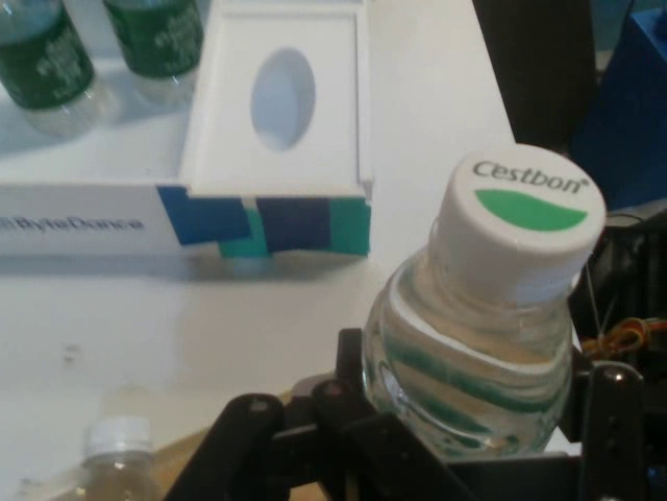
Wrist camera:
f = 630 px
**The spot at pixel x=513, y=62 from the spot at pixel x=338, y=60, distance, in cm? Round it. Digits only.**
81

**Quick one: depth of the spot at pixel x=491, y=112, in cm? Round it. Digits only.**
49

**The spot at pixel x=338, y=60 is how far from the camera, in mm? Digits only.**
409

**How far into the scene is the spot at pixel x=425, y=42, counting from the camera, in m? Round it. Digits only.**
0.52

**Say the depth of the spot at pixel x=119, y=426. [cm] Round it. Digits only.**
31

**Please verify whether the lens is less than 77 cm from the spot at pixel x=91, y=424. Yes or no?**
Yes.

